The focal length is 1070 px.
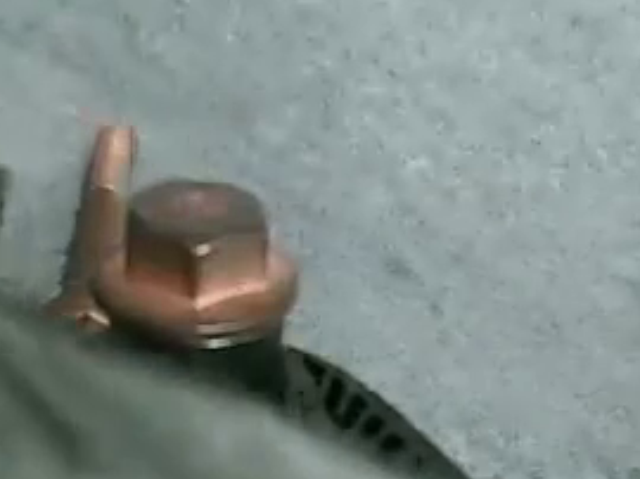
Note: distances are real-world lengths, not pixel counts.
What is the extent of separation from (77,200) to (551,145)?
149mm

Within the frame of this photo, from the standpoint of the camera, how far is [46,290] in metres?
0.23

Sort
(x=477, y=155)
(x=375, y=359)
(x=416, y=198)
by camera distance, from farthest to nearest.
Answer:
(x=477, y=155) → (x=416, y=198) → (x=375, y=359)

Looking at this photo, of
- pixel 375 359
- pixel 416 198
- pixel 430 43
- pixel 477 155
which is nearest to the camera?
pixel 375 359

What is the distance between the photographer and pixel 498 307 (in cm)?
27.0

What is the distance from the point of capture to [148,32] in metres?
0.30

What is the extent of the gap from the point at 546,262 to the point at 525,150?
4.5 cm

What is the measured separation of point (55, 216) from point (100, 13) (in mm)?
81

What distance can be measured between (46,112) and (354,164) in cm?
8.3

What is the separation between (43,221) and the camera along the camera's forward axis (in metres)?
0.24

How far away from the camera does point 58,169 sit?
0.25 m

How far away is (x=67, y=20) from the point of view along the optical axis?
29.1 centimetres

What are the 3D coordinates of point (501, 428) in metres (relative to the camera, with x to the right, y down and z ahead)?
(0.040, 0.042, 0.245)

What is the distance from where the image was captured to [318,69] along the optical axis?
313mm

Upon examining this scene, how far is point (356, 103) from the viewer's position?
0.31 m

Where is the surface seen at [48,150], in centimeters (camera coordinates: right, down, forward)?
(-6.6, -2.2, 25.6)

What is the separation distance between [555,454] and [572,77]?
0.15m

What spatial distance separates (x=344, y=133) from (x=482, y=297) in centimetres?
6.1

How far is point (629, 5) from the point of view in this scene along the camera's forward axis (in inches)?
15.64

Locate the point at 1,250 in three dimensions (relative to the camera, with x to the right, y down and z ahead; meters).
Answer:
(-0.070, 0.002, 0.231)

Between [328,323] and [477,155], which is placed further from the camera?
[477,155]

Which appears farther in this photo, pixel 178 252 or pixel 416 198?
pixel 416 198

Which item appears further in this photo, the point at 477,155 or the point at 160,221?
the point at 477,155
